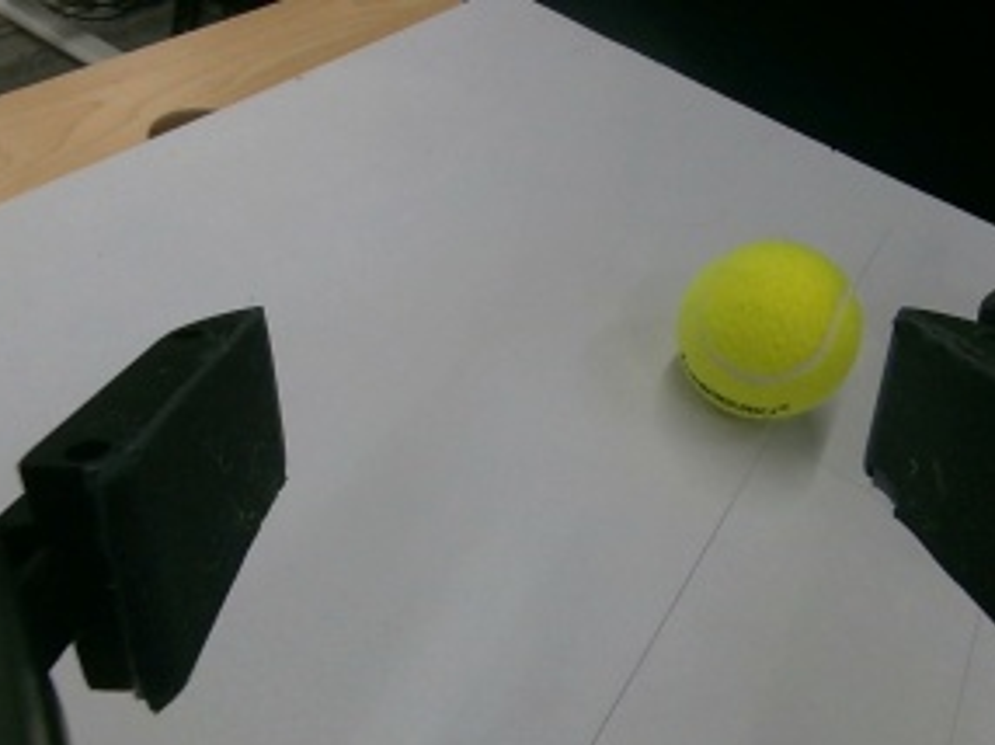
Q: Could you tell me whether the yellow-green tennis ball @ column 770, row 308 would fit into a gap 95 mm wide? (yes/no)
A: yes
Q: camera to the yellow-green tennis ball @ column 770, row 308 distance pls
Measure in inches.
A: 10.2 in
